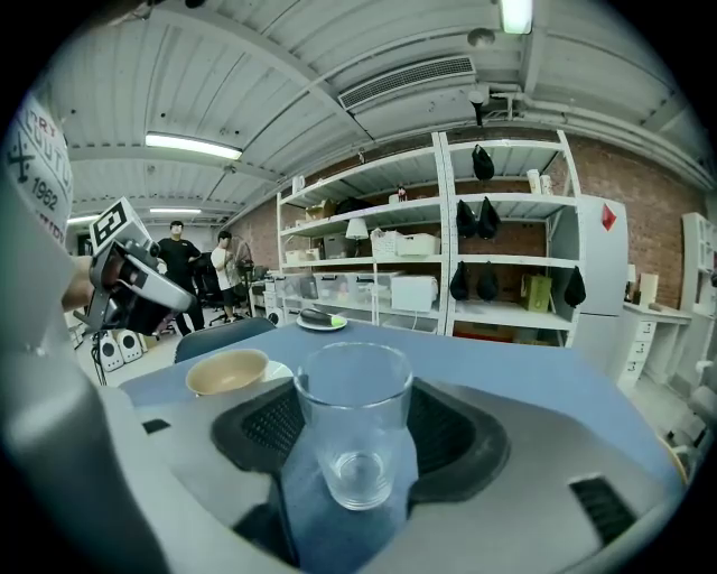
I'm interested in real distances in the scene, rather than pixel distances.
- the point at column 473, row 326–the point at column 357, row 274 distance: 1.2m
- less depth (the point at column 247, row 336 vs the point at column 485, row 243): the point at column 247, row 336
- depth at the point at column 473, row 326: 1.5m
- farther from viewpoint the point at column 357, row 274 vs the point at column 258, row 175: the point at column 258, row 175
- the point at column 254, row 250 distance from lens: 3.5m
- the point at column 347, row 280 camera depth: 1.5m
